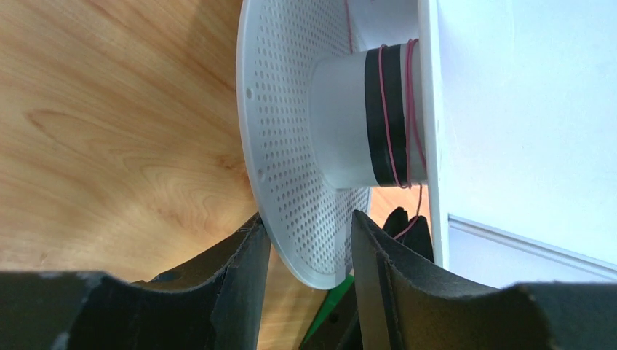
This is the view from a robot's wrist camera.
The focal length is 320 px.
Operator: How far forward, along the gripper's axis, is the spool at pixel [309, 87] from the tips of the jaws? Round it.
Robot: 0.06 m.
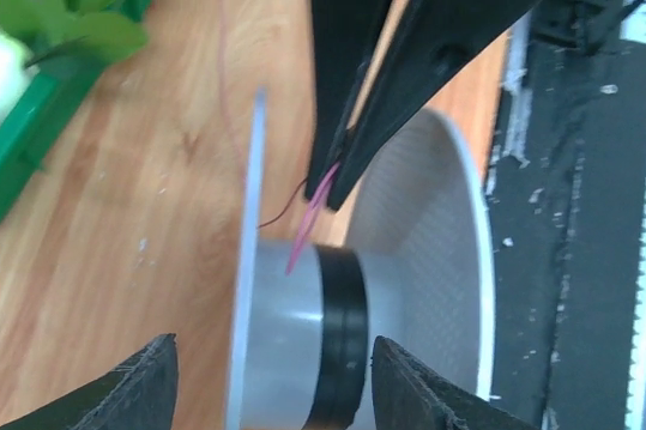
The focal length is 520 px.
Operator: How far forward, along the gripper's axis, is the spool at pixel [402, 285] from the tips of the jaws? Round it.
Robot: 0.05 m.
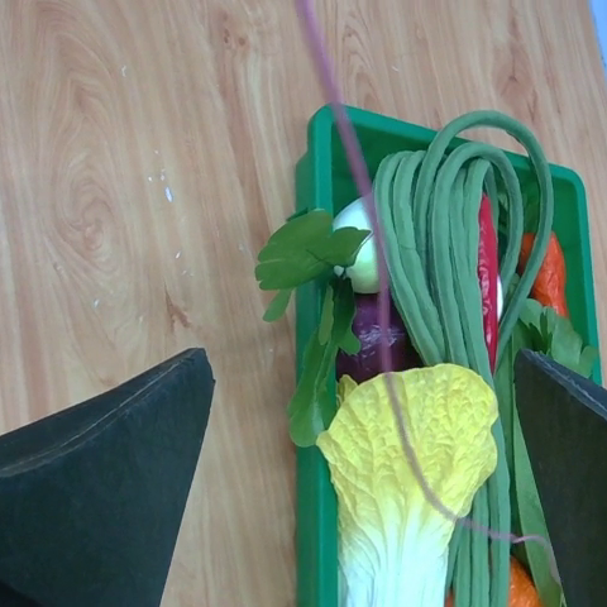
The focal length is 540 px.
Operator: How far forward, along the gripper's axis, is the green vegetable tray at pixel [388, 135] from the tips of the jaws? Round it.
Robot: 0.23 m.
